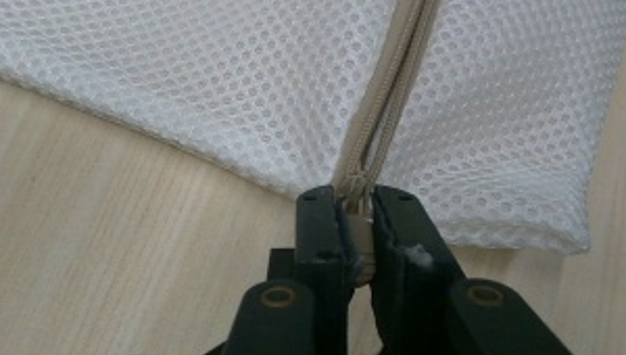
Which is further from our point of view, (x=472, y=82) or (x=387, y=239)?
(x=472, y=82)

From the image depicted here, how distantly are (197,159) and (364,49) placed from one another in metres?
0.07

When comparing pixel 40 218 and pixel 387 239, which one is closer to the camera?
pixel 387 239

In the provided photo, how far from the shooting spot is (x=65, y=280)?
13.9cm

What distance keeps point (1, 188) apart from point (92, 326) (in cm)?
5.3

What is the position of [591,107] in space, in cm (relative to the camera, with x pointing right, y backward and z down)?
(10.1, -16.3, -2.5)

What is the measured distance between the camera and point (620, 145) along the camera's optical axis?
0.556ft

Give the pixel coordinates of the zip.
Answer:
(395, 107)

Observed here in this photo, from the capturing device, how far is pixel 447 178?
14.6cm

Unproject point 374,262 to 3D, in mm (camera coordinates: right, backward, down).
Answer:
(12, -91, 17)

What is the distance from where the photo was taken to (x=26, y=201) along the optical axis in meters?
0.14

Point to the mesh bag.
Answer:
(188, 57)

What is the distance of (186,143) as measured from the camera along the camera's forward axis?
150 mm

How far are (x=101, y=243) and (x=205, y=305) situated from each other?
38 millimetres

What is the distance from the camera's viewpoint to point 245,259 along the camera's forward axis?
0.15 m

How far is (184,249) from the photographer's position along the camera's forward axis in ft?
0.48

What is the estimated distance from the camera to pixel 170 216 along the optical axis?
5.78 inches

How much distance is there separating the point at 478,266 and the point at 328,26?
0.09 metres
